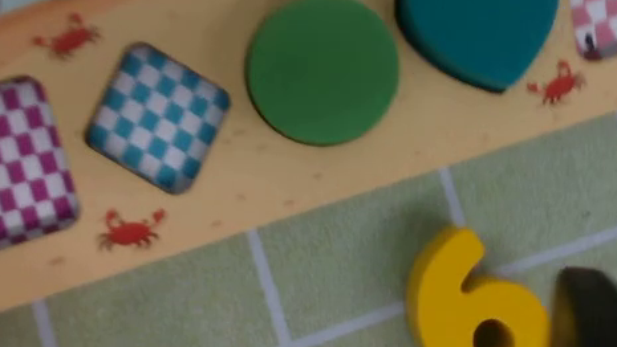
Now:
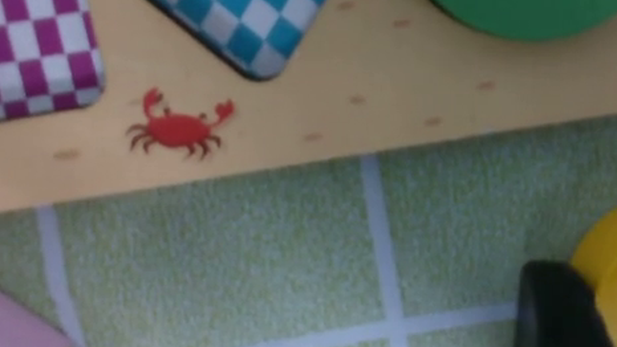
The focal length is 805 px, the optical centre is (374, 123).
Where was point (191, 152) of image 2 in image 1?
[139, 246]
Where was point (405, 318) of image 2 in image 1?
[292, 341]
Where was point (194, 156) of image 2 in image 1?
[141, 249]
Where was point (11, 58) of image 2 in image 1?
[15, 207]
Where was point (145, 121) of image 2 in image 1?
[107, 230]
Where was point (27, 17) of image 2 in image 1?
[25, 180]
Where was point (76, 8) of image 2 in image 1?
[57, 169]
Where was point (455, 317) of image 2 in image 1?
[324, 335]
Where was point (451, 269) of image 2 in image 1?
[317, 302]
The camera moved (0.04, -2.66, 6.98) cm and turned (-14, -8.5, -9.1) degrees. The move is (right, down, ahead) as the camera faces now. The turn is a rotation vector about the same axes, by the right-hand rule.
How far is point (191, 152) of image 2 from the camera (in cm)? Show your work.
Same point in image 1: (139, 246)
Lens distortion: small
With the camera's turn undone = (139, 246) rotated by (14, 8.5, 9.1) degrees = (264, 20)
Disparity in y = 20 - 152 = -132 px
Pixels from centre = 20 - 123 = -103 px
Depth = (focal length * move down - pixels from centre * move ahead) / disparity = (805 * (-2.66) - (-103) * 6.98) / (-132) = (-2141.3 - (-718.94)) / (-132) = -1422.36 / (-132) = 10.8 cm
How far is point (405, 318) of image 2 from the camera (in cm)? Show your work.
Same point in image 1: (292, 341)
Lens distortion: small
With the camera's turn undone = (292, 341) rotated by (14, 8.5, 9.1) degrees = (396, 133)
Disparity in y = 133 - 318 = -185 px
Pixels from centre = 133 - 123 = 10 px
Depth = (focal length * move down - pixels from centre * move ahead) / disparity = (805 * (-2.66) - 10 * 6.98) / (-185) = (-2141.3 - 69.8) / (-185) = -2211.1 / (-185) = 12.0 cm
